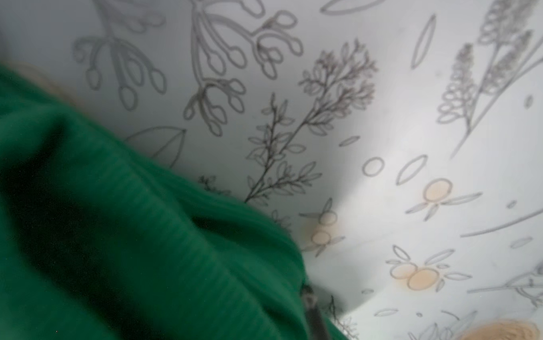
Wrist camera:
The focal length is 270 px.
foreground pick, the spot at (517, 305) vs the spot at (496, 76): The spot at (496, 76)
the spot at (344, 106) or the spot at (453, 238) nearer camera: The spot at (344, 106)
the spot at (292, 126) range from camera: 3in
3D dist the spot at (325, 102) to the spot at (517, 305): 5in
the spot at (344, 106) to the spot at (468, 195) straight line: 2in
range to the spot at (325, 102): 3in
the spot at (468, 195) distance to camera: 3in
